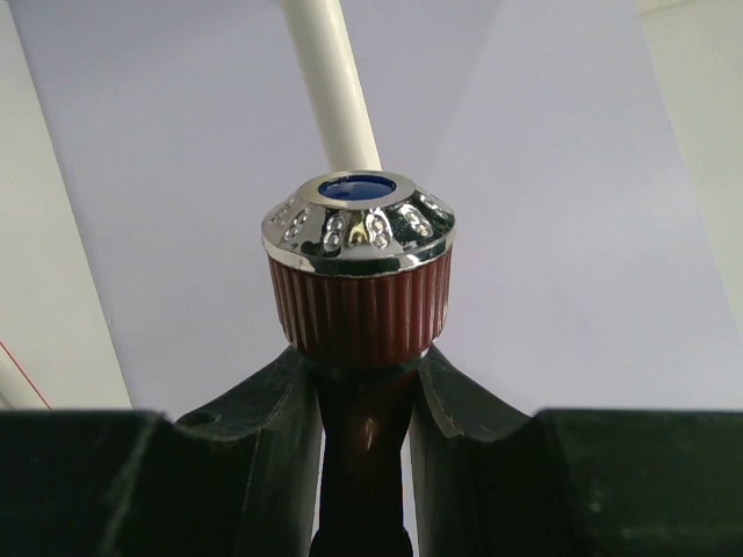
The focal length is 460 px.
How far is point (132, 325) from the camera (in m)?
0.662
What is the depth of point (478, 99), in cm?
67.8
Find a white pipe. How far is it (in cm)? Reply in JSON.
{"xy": [316, 23], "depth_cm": 19.1}
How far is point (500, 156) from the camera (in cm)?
67.7
